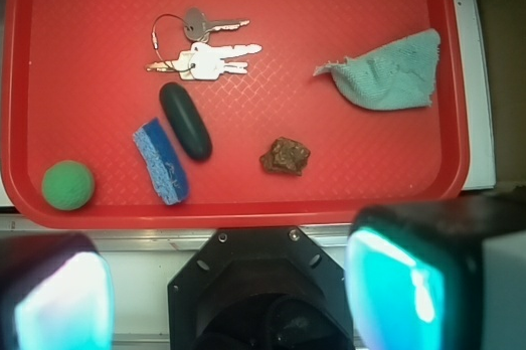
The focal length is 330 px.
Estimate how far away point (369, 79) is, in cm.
30.4
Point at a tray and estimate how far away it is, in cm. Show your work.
Pixel: (76, 11)
Edge pixels: (3, 64), (460, 59)
Apparent size = sqrt((460 - 3)^2 + (64 - 59)^2) = 457 px
Actual size: about 42.7 cm
Distance = focal length * actual size / apparent size = 330 * 42.7 / 457 = 30.8 cm
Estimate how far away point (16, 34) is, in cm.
30.3
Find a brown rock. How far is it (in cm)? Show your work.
Pixel: (286, 155)
Edge pixels: (280, 173), (289, 139)
Apparent size = sqrt((289 - 280)^2 + (173 - 139)^2) = 35 px
Actual size: about 3.2 cm
Distance = focal length * actual size / apparent size = 330 * 3.2 / 35 = 30.2 cm
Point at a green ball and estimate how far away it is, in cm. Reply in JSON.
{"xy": [68, 184], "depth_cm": 27.8}
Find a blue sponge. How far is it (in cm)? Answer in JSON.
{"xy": [160, 162], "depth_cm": 28.7}
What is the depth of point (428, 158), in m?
0.309
